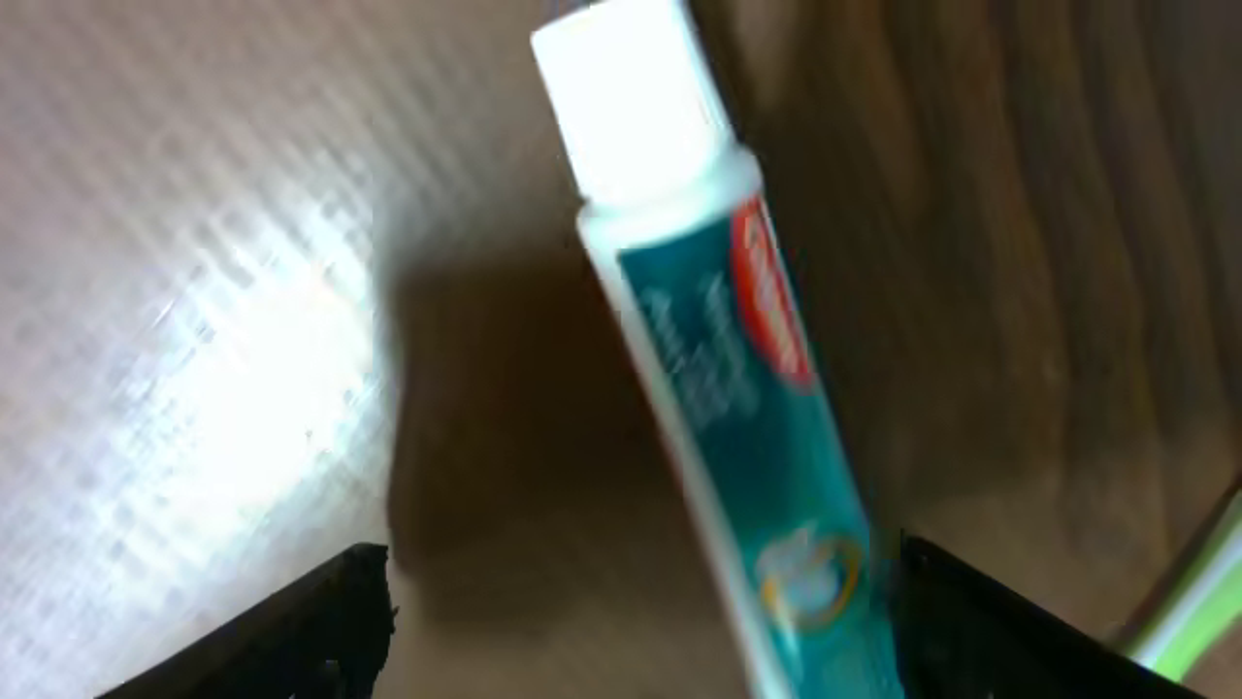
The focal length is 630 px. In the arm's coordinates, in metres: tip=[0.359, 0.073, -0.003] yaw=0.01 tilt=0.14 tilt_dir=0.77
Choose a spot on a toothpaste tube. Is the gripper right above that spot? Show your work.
Toothpaste tube: pixel (728, 369)
Going straight down, the gripper lands at: (613, 534)
Offset right in the image ≈ 0.011 m
Offset up in the image ≈ 0.038 m
Image right, in the arm's axes = (cos(yaw), sin(yaw)) = (cos(0.01), sin(0.01)) = (1.000, 0.010)
Image up, in the arm's axes = (-sin(yaw), cos(yaw)) = (-0.010, 1.000)
Move = offset right · image right + offset up · image up = 0.011 · (1.000, 0.010) + 0.038 · (-0.010, 1.000) = (0.011, 0.038) m
Goal = tip + move = (0.359, 0.073) + (0.011, 0.038) = (0.370, 0.111) m
Distance to move = √(0.011² + 0.038²) = 0.040 m
Lined up (within 0.02 m)? 0.040 ≥ 0.02, so no
